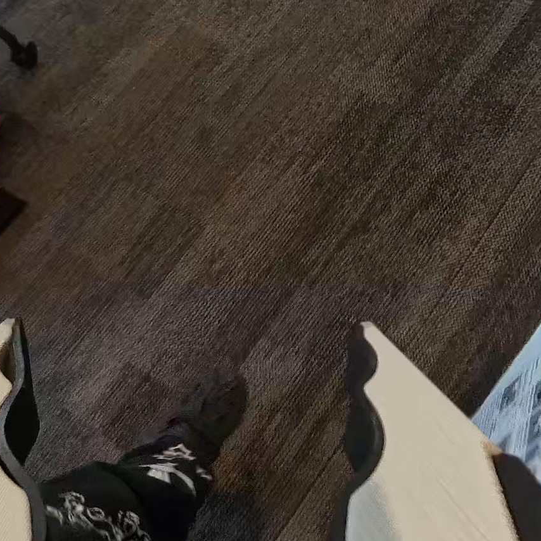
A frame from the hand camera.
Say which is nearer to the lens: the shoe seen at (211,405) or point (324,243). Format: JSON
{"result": "shoe seen at (211,405)"}

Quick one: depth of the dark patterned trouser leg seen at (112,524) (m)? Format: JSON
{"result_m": 0.404}

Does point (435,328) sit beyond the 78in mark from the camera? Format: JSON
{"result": false}

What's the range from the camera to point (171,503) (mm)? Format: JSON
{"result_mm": 545}

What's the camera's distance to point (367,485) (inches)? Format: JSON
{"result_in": 3.2}

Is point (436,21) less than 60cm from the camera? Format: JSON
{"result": false}

